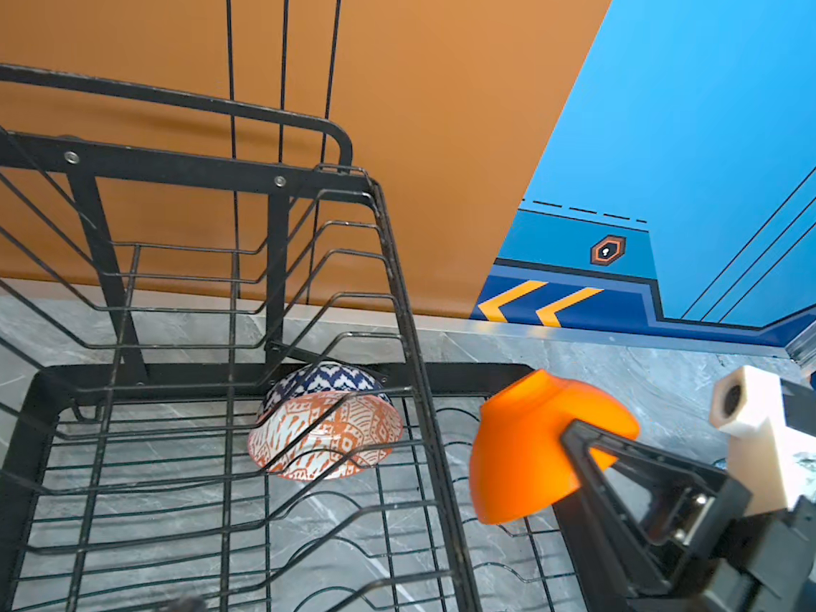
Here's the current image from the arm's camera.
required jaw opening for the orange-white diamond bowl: 2.6 inches.
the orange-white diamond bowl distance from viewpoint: 13.8 inches.
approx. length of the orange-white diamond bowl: 4.7 inches.
